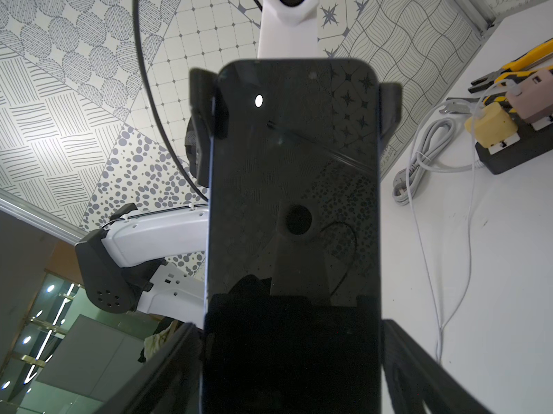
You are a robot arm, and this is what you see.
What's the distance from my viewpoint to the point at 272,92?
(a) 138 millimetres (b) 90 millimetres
b
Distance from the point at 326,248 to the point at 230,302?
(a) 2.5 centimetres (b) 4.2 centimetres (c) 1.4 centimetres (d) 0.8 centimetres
b
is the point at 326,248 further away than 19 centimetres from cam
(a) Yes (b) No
b
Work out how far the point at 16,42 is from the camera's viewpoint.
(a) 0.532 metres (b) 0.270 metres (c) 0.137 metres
a
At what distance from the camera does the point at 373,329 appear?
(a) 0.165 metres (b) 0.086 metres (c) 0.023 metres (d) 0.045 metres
b
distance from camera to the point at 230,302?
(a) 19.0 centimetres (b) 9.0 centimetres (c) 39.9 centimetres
b
